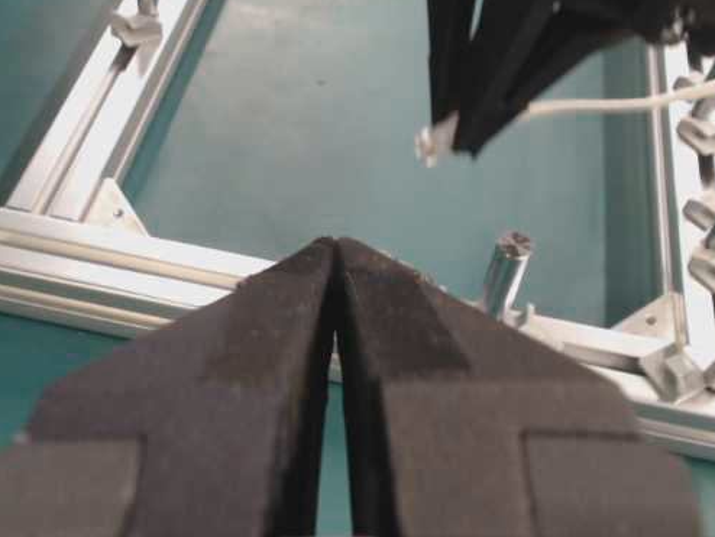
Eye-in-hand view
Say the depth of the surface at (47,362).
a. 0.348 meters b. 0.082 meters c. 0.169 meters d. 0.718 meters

a.

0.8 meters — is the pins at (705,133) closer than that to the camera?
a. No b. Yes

b.

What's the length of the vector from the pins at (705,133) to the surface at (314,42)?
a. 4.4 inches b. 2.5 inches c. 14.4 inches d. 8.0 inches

d.

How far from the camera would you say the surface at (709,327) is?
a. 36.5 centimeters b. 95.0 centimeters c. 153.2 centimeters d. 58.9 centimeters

a.

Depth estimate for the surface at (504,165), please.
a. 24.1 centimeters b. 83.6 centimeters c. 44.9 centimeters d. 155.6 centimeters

c.

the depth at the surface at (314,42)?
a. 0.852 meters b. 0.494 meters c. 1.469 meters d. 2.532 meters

b.

